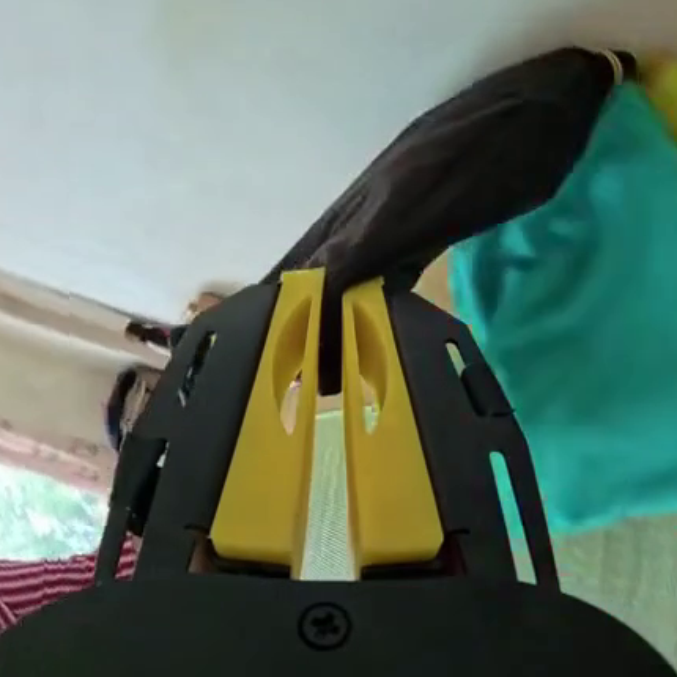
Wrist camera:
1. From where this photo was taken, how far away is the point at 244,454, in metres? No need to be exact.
0.07 metres
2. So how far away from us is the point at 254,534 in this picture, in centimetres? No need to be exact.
6 centimetres
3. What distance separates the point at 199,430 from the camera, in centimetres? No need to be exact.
8 centimetres
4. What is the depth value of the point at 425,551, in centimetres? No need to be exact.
6 centimetres
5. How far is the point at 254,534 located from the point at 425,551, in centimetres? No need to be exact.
3 centimetres
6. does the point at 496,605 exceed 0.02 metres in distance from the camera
yep
